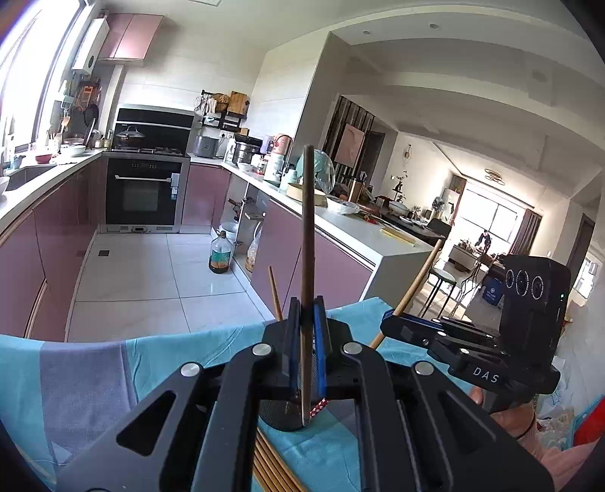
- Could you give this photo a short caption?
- A black gripper holds an upright stick in front of a kitchen with mauve cabinets.
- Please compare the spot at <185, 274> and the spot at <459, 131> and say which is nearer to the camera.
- The spot at <185, 274>.
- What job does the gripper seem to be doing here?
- Moving sticks into or out of a dark cup
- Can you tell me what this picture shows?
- A wide-angle view shows a black gripper holding a brown stick over a table with a blue cloth, a dark cup and more sticks, while a second gripper marked DAS holds another stick at the right and a bright kitchen opens onto a living area behind.
